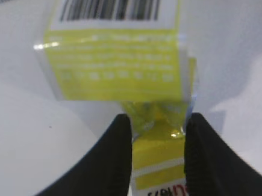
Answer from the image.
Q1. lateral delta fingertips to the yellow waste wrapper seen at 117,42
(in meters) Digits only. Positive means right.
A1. -0.010

